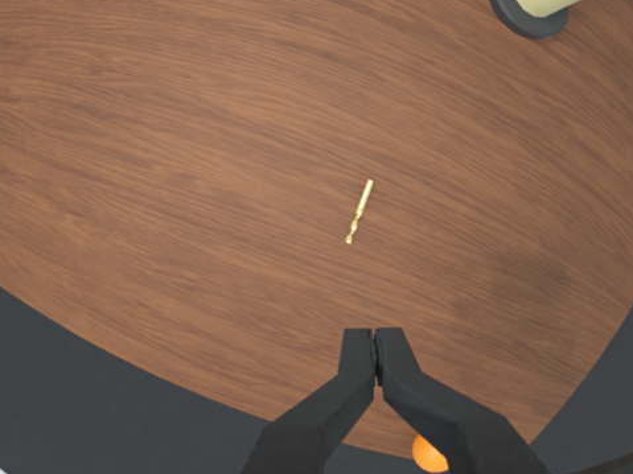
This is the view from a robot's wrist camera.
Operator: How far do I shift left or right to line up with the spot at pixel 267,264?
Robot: Left: 8.9 centimeters
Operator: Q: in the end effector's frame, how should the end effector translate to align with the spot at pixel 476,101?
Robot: Right: 12.1 centimeters, up: 11.6 centimeters
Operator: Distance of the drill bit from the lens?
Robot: 33.3 centimeters
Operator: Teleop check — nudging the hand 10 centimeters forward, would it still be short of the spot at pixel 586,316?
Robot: Yes
